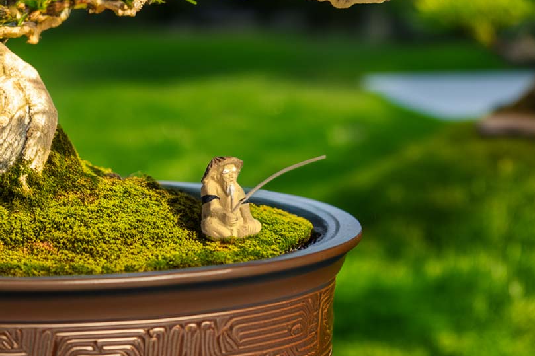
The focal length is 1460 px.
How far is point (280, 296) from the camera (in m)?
0.667
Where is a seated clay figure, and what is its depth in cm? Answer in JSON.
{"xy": [225, 202], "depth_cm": 69.5}
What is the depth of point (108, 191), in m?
0.725
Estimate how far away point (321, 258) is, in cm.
67.0
